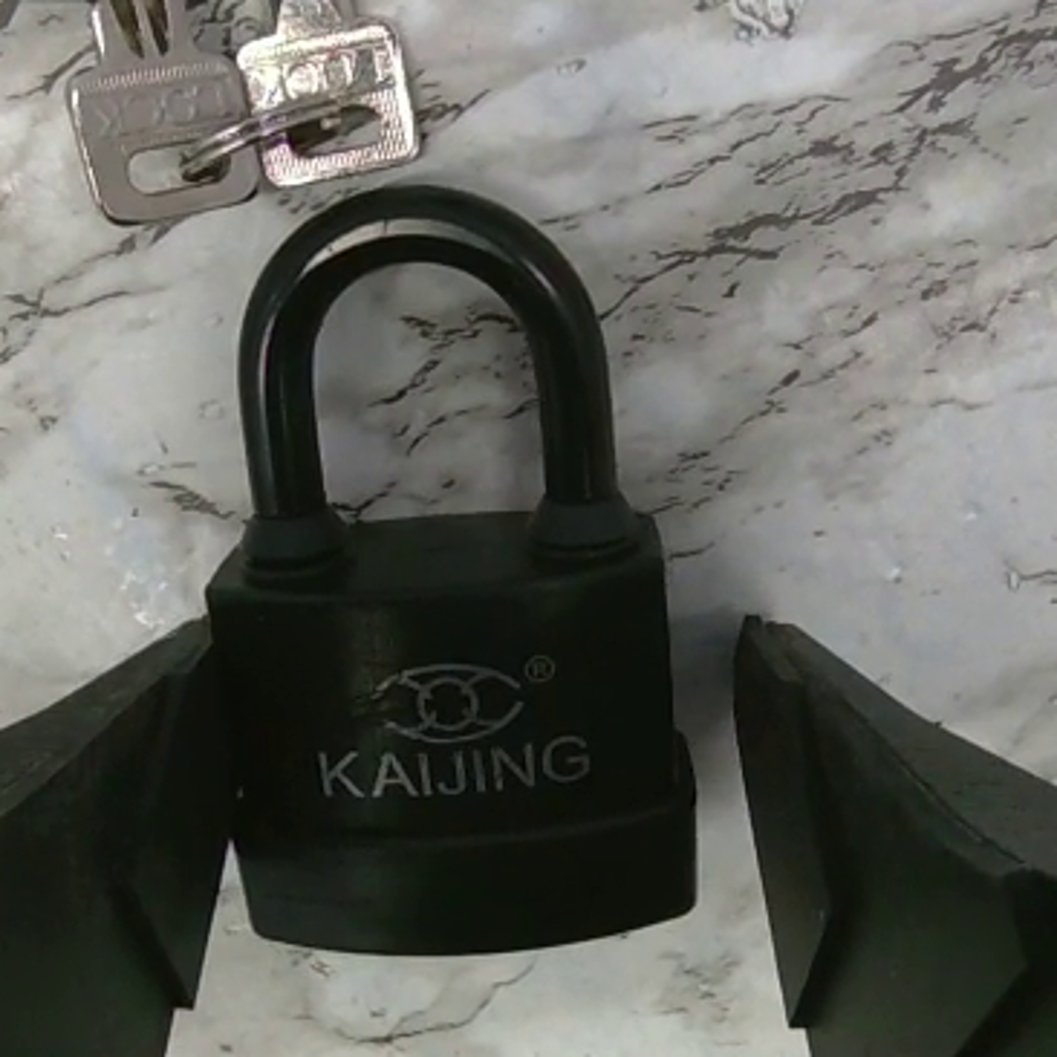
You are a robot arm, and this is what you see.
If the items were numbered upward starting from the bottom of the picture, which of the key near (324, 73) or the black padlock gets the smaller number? the black padlock
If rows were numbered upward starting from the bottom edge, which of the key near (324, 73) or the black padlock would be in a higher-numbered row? the key
